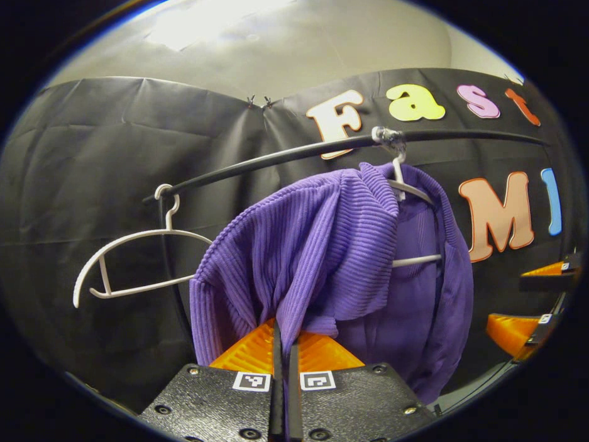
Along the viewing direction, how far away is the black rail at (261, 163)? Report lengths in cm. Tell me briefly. In camera coordinates, the black rail at (261, 163) has a depth of 25.5 centimetres.
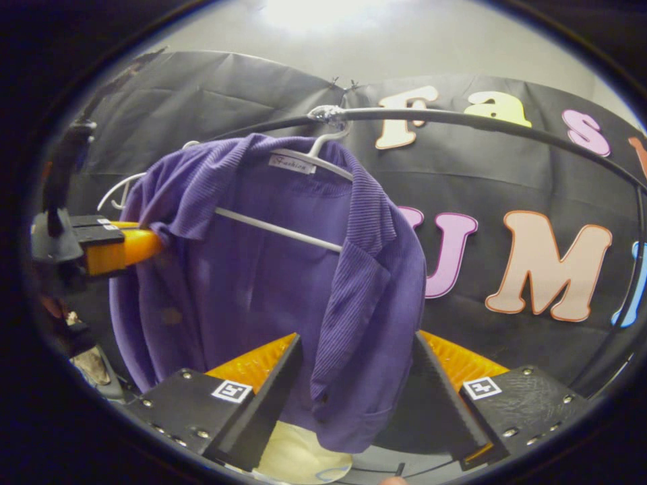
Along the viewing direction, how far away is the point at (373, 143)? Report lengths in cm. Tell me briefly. In camera coordinates, the point at (373, 143) has a depth of 76.9 centimetres.
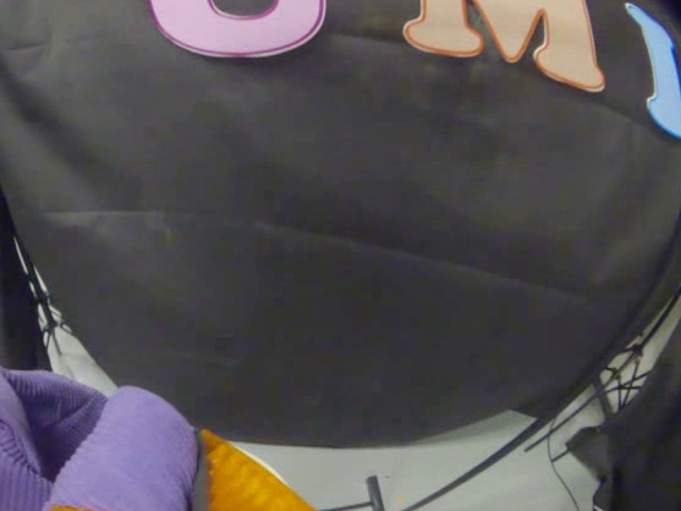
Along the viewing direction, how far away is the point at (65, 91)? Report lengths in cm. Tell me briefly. In camera coordinates, the point at (65, 91) has a depth of 48.1 centimetres.
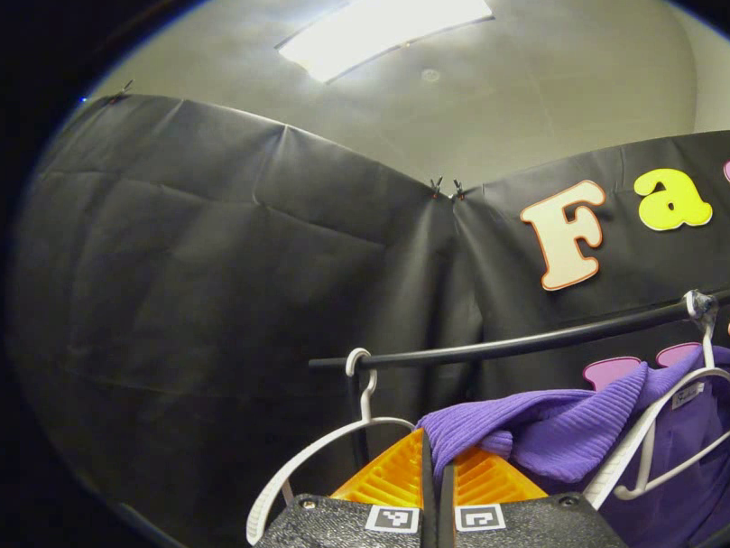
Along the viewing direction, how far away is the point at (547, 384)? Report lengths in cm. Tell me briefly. In camera coordinates, the point at (547, 384) has a depth of 58.2 centimetres.
